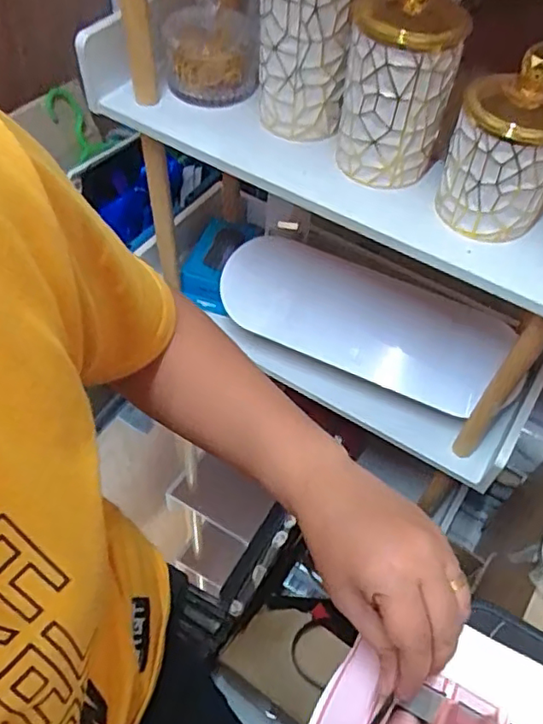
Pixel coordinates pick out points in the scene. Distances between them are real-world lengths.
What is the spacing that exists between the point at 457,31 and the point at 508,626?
18.96 inches

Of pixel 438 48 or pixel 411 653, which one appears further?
pixel 438 48

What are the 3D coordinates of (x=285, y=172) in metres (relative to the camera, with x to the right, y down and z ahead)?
(0.016, -0.196, 0.626)

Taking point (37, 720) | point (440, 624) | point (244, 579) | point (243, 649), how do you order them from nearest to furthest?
point (37, 720)
point (440, 624)
point (244, 579)
point (243, 649)

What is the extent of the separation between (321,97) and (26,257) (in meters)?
0.49

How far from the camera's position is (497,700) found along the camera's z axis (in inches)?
13.97

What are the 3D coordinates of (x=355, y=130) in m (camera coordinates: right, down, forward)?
(0.084, -0.228, 0.596)

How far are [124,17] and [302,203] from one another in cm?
27.9

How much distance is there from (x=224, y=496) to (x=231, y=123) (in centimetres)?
82.9

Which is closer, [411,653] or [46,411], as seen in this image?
[46,411]

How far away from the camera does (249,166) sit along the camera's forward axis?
634 millimetres

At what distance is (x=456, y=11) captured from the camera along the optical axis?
0.52 meters

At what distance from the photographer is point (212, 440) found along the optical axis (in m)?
0.41

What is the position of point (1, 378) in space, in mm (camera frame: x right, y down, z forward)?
(-103, 7, 230)

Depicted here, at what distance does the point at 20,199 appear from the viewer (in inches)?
9.20

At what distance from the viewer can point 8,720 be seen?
0.778 feet

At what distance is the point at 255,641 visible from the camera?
85.4cm

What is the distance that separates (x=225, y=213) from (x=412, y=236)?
21.14 inches

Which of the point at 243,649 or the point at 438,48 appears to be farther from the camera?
the point at 243,649

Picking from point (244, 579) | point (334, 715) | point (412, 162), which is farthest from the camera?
point (244, 579)

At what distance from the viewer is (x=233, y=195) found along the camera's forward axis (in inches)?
40.40

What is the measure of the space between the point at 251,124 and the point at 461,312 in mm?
356

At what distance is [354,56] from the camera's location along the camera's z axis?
560 mm
